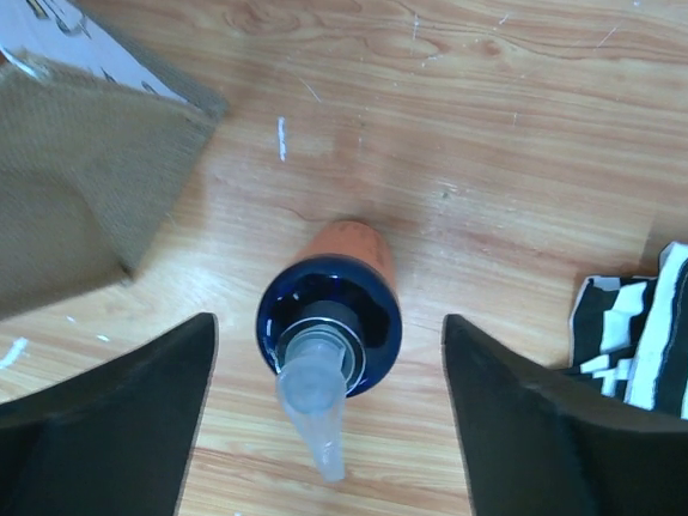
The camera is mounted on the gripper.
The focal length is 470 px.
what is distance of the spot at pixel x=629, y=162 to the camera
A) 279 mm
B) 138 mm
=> A
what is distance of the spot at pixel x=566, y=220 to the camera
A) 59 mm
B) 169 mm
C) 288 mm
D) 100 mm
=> C
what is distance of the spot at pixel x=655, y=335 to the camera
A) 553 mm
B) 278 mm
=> B
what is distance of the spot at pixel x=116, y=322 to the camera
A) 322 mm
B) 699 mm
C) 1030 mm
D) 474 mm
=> A
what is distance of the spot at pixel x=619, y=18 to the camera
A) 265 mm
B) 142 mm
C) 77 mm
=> A
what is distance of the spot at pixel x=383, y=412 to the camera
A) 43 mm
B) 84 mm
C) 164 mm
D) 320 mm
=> D
